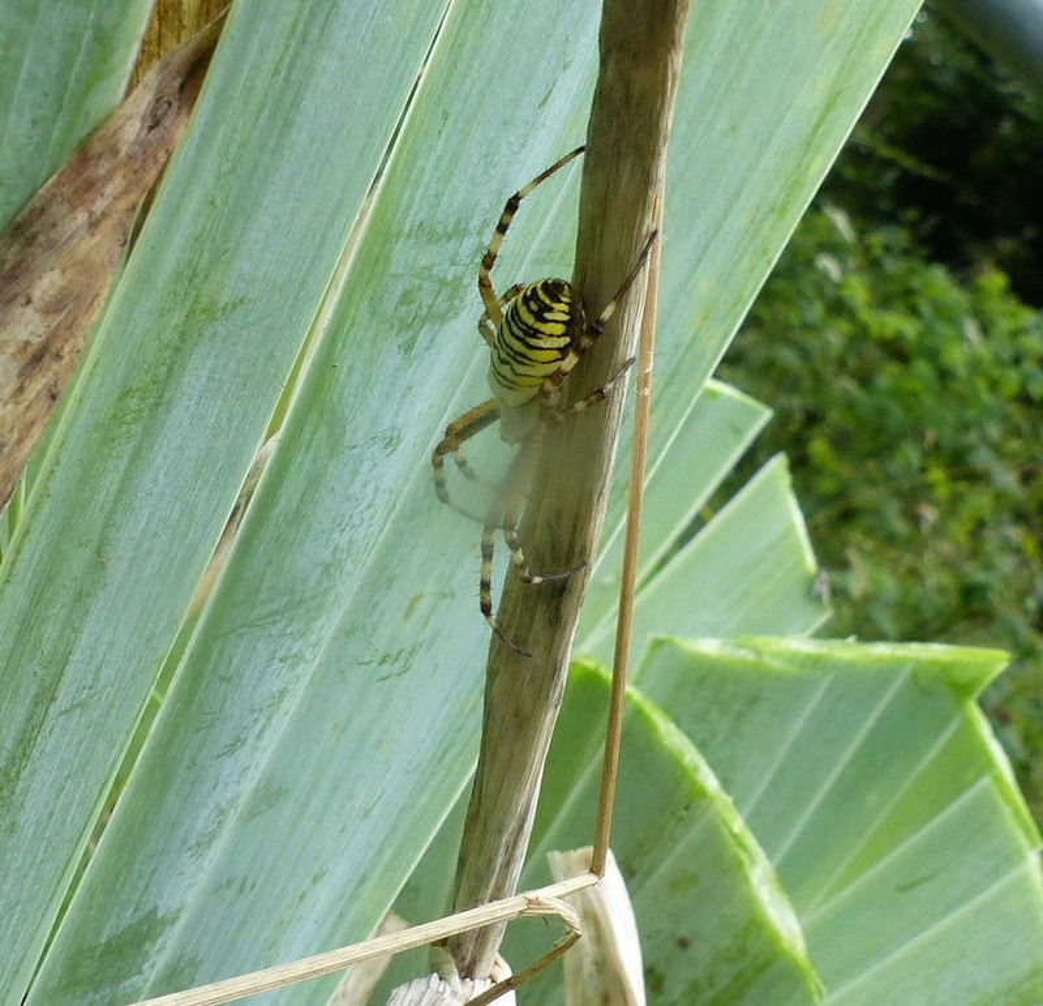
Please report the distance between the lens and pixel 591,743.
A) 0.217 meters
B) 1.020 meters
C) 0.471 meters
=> A
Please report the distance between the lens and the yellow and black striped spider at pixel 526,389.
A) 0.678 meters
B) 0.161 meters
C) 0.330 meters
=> B
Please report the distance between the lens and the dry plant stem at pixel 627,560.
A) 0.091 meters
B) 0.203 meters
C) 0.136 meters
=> C
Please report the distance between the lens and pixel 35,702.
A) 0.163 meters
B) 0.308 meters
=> A
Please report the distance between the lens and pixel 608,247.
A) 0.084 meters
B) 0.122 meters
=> B
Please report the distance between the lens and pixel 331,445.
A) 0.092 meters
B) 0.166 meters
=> B
